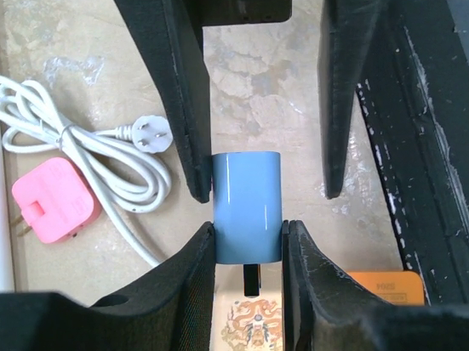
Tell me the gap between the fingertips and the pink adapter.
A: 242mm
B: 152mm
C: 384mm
A
